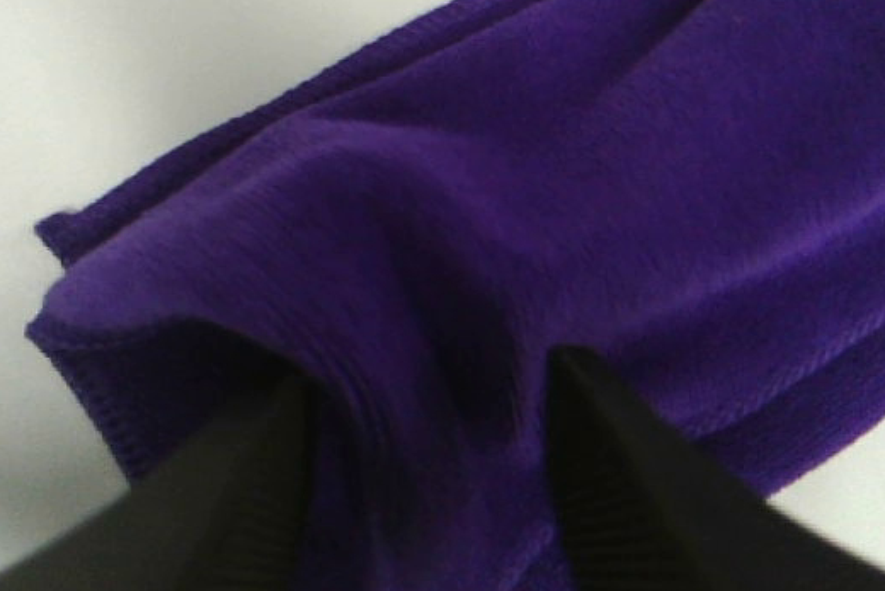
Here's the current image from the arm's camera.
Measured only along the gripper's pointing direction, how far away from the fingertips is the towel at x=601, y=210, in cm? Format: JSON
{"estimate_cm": 3.0}
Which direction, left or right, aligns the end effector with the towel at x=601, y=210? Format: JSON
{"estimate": "right"}
